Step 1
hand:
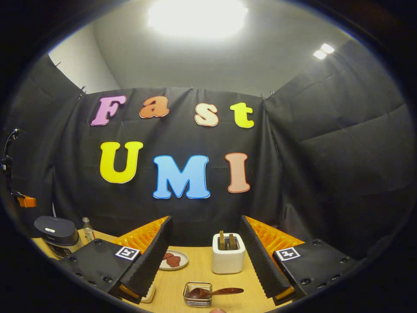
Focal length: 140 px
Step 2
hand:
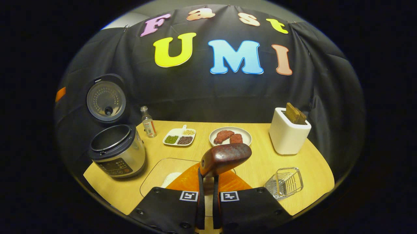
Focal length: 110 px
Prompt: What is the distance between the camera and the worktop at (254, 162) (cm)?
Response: 34.2

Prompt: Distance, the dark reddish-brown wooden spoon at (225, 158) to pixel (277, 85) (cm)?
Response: 84.0

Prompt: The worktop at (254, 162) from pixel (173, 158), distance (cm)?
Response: 32.3

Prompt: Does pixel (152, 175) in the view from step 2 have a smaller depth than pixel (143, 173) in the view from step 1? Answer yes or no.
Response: Yes.

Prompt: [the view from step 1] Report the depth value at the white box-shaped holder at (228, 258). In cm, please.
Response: 36.4

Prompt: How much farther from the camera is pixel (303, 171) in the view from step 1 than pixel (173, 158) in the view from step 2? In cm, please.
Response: 41.1

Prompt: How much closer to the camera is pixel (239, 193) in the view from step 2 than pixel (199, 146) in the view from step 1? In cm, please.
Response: 94.5

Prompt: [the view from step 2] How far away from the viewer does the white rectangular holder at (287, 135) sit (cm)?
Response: 30.5

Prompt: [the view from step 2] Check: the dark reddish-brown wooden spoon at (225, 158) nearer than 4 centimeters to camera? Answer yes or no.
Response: No.

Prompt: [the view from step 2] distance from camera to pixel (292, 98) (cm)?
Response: 67.0

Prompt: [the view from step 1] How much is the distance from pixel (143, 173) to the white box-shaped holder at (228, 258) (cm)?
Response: 76.2

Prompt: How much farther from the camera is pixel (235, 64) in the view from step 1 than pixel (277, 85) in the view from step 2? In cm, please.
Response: 134.5

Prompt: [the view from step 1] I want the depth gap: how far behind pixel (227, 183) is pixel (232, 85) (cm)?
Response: 155.2

